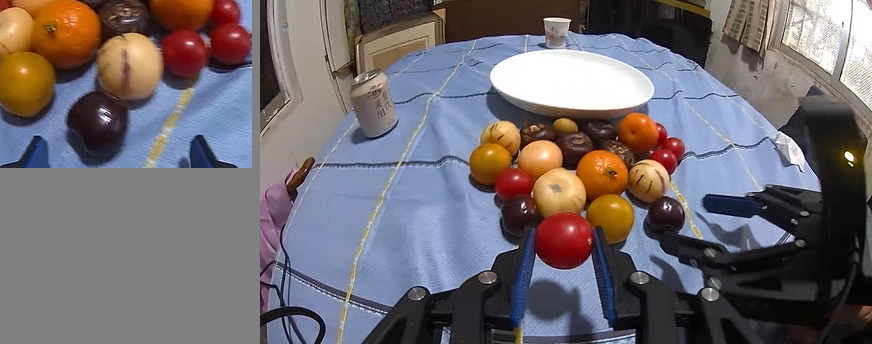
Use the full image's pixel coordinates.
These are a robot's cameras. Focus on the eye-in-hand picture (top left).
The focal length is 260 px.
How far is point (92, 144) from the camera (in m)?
0.123
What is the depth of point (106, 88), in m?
0.148
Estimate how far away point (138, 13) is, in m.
0.177
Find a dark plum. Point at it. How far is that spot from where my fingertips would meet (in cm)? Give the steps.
Where the fingertips would meet: at (122, 145), depth ≈ 12.9 cm
Dark plum: at (97, 123), depth ≈ 12.3 cm
Ahead = object depth - fingertip depth = 12.3 - 12.9 = -0.6 cm
Right of the fingertips ≈ -1.2 cm
Down from the fingertips ≈ -1.2 cm
Total distance = √(ahead² + right² + down²) = √((-0.6)² + (-1.2)² + (-1.2)²) = 1.8 cm
